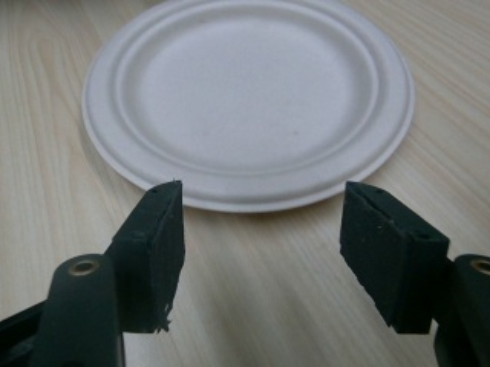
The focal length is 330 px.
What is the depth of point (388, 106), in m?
0.171
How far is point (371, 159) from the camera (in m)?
0.154
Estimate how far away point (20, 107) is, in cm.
19.2
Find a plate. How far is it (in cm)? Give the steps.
Position in the image: (248, 95)
Endpoints: (83, 106), (412, 106)
Size in pixels = 412 - 83 = 329 px
Actual size ≈ 17.3 cm
Depth = focal length · actual size / size in pixels = 330 · 17.3 / 329 = 17.4 cm
